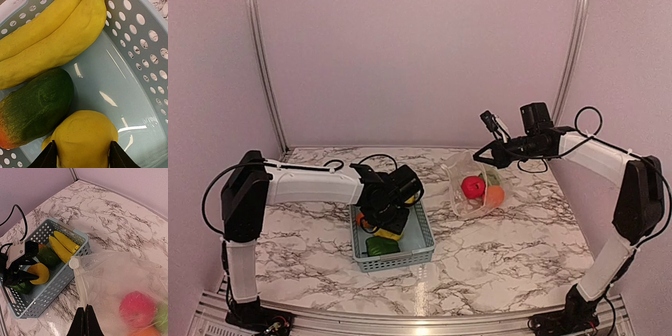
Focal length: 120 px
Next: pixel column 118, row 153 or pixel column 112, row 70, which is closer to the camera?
pixel column 118, row 153
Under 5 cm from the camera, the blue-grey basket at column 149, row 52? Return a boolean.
false
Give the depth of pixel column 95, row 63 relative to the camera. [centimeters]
about 13.8 cm
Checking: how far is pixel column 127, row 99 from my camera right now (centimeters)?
about 13.4 cm
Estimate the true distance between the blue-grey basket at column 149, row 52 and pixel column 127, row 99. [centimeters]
about 6.6 cm
